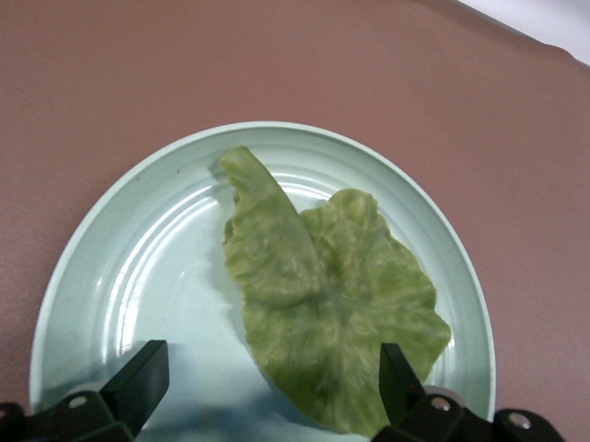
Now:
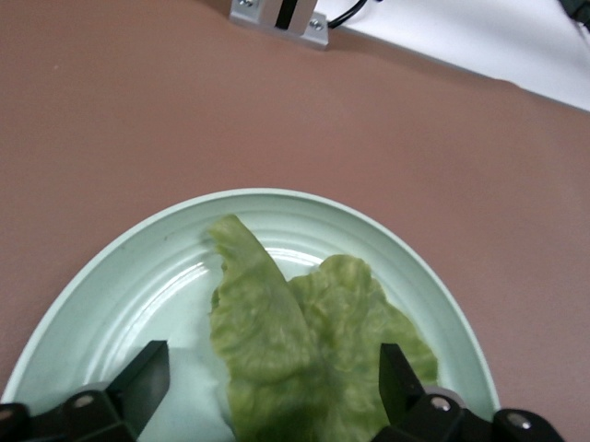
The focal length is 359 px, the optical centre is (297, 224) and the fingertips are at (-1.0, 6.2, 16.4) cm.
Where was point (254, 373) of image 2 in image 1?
[268, 297]
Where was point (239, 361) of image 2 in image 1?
[253, 287]
